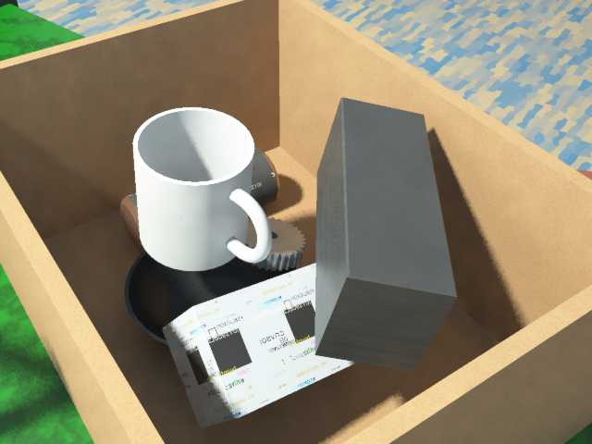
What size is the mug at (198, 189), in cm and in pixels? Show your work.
Physical size ≈ 11.6 cm
Endpoints: (186, 108), (210, 269)
Size in pixels = √((210 - 186)² + (269 - 108)²) = 163 px
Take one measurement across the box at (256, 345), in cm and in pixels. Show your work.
Physical size ≈ 6.9 cm
Endpoints: (234, 291), (279, 398)
Size in pixels = √((279 - 234)² + (398 - 291)²) = 116 px
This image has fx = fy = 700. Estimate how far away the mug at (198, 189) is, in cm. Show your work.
Distance from the camera = focal length × physical size / size in pixels = 700 × 11.6 / 163 = 49.8 cm
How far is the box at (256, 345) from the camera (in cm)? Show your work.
Distance from the camera = focal length × physical size / size in pixels = 700 × 6.9 / 116 = 41.6 cm
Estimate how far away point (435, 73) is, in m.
2.07
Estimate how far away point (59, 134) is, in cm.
56.9
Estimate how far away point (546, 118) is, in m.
1.90
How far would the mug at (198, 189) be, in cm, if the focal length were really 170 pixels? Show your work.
Distance from the camera = focal length × physical size / size in pixels = 170 × 11.6 / 163 = 12.1 cm
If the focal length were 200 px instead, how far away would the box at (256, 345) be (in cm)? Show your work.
Distance from the camera = focal length × physical size / size in pixels = 200 × 6.9 / 116 = 11.9 cm
